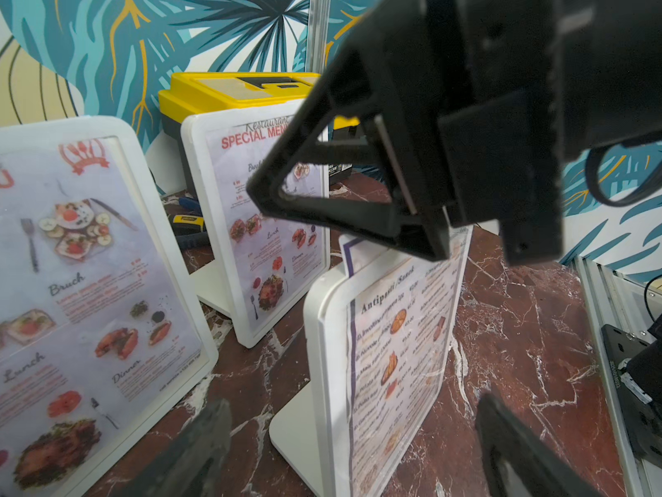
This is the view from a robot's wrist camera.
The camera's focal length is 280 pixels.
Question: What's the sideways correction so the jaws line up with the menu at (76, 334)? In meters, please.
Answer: Left 0.178 m.

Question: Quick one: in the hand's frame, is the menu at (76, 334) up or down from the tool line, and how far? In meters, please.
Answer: Down 0.039 m.

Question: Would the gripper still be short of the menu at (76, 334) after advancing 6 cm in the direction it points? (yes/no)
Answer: Yes.

